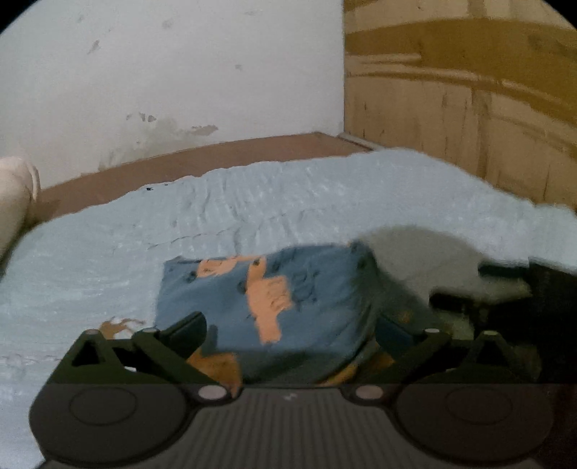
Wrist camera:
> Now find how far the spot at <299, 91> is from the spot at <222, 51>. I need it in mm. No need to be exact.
486
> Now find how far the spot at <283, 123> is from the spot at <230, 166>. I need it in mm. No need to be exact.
639
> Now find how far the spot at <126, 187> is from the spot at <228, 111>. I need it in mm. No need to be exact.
717
